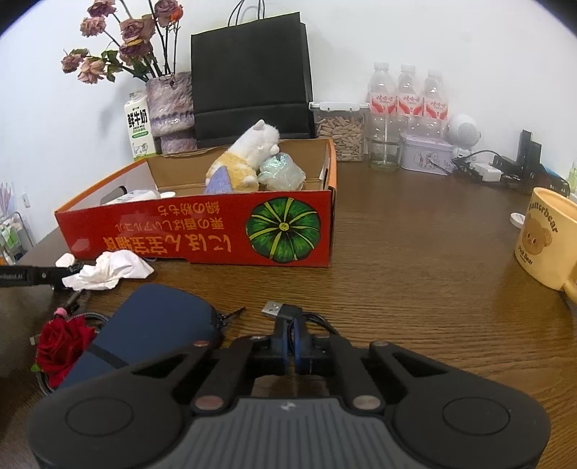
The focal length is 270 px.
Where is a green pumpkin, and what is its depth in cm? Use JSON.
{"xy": [283, 227], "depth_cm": 20.7}
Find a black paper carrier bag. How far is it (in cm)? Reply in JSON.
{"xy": [251, 70], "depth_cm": 43.6}
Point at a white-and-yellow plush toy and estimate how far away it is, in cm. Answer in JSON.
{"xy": [257, 144], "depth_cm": 32.8}
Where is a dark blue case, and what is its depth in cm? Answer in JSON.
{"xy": [159, 319], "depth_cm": 14.7}
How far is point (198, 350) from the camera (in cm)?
8.2
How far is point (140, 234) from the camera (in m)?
0.229
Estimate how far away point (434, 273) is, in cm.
21.4
